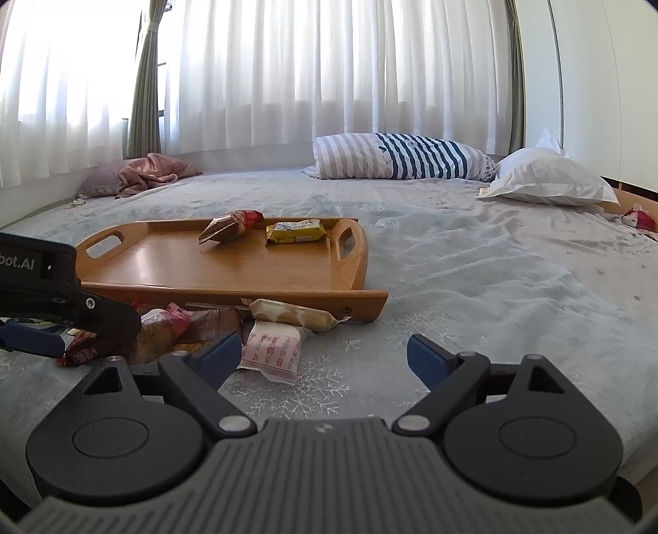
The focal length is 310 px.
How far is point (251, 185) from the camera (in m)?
1.021
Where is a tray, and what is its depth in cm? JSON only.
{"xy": [158, 264], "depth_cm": 32.9}
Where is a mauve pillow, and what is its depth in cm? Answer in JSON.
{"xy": [101, 182], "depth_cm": 110.7}
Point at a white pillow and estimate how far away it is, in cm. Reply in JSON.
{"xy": [538, 175], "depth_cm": 78.4}
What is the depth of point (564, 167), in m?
0.742
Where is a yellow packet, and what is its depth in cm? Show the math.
Pixel: (307, 230)
Endpoints: (266, 234), (324, 229)
Size in pixels = √((324 − 266)² + (234 − 229)²) = 58 px
Real size ≈ 7.4 cm
Depth = focal length × real size / size in pixels = 310 × 7.4 / 58 = 39.6 cm
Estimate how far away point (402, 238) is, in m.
0.408
